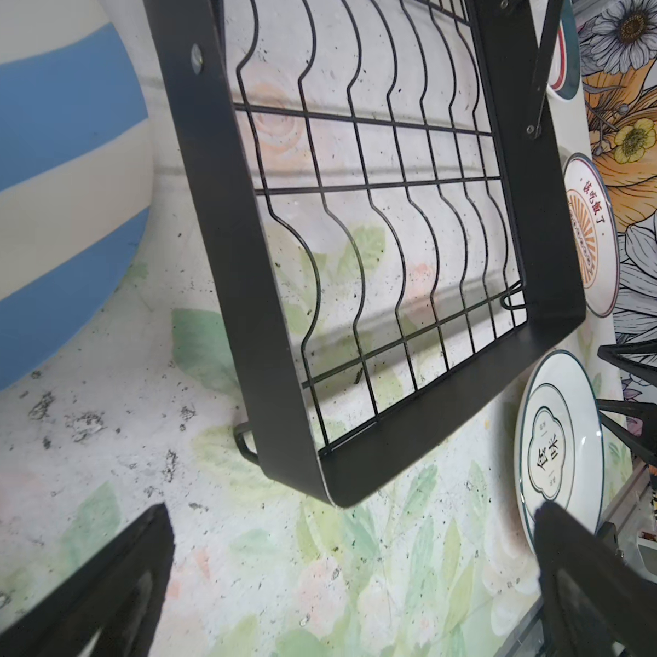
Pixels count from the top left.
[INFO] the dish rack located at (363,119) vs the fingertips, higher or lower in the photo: higher
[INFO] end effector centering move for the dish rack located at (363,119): right 8 millimeters; up 87 millimeters
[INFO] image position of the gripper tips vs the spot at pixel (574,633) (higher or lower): higher
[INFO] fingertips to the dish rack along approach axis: 204 millimeters
